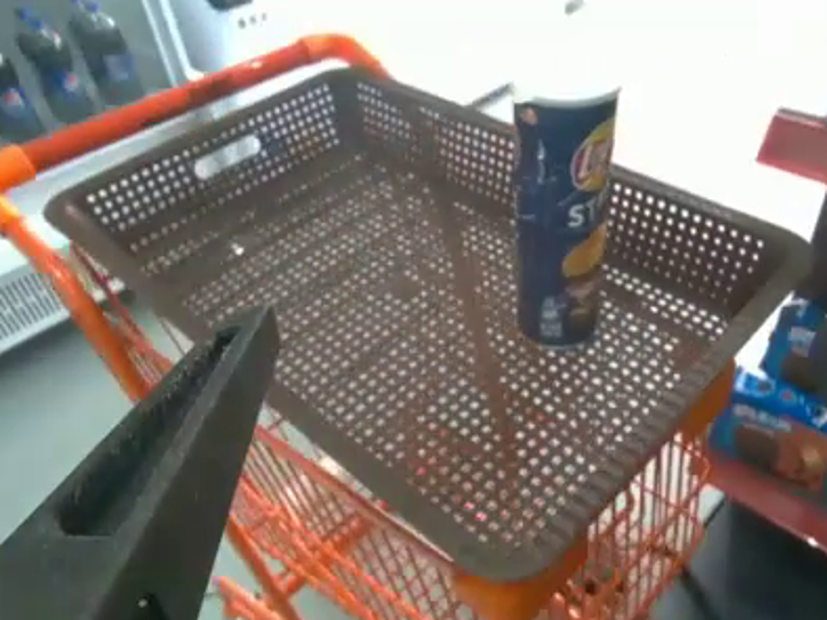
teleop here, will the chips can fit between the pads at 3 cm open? no
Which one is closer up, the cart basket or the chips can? chips can
